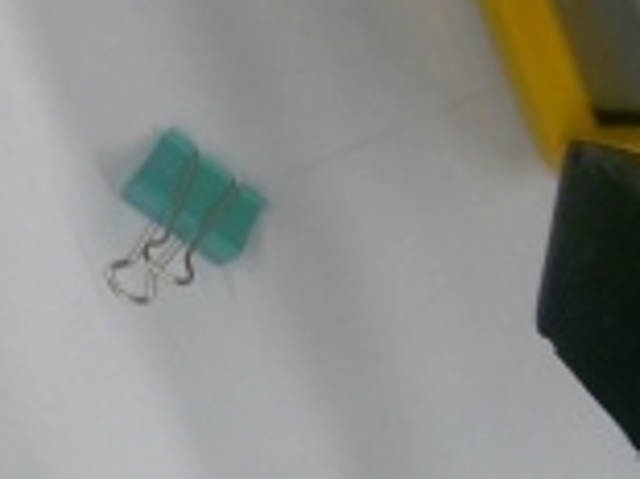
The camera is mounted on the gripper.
Could you estimate how far the point at (150, 439) is from the camera?
a) 155mm b) 1305mm c) 641mm d) 315mm
d) 315mm
Could you estimate how far the point at (138, 320) is from the camera?
a) 308mm b) 89mm c) 165mm d) 572mm
a) 308mm
Could you estimate how far the point at (274, 229) is from the camera?
a) 315mm b) 198mm
a) 315mm
Could you estimate how far the point at (216, 340) is from the camera?
a) 316mm b) 587mm c) 1094mm d) 2036mm
a) 316mm
Could you estimate how far the point at (196, 212) is from the camera?
a) 302mm b) 208mm c) 439mm d) 637mm
a) 302mm
Could you estimate how far the point at (204, 390) is from the camera?
a) 317mm b) 179mm
a) 317mm
Find out if the point at (538, 64) is farther than 390mm from the camera
a) No b) Yes
a) No
How far do you reckon the point at (538, 64) is from the point at (274, 229)?
a) 216mm b) 101mm
b) 101mm
